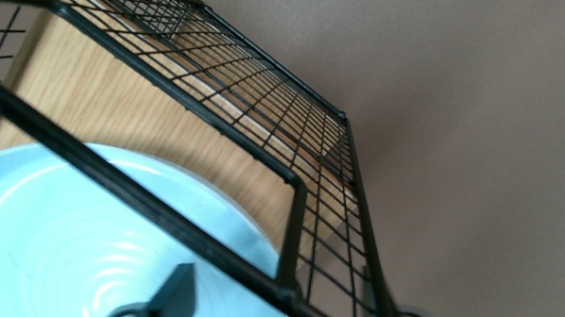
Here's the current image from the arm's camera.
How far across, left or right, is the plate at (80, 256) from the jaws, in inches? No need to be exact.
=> 4 in left
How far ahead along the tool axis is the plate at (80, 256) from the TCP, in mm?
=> ~7 mm
